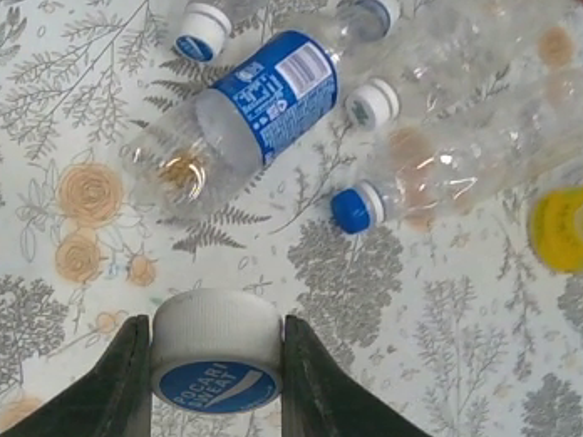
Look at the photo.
Prompt: Is the white cap @ (372, 106) narrow enough to fit in a gripper that opens to 0.86 inches?
Response: no

Prompt: With the blue cap @ (350, 206) as the fixed target, is the white cap @ (372, 106) moved down or up in the image?
Response: down

Prompt: In camera-relative terms, what left/right, up/down and forward/back movement carries the flowered table cover @ (15, 250) to the position of the blue cap @ (350, 206)? Report lengths in inches. Positive means left and down and forward.
Response: -8.1, -1.1, +1.7

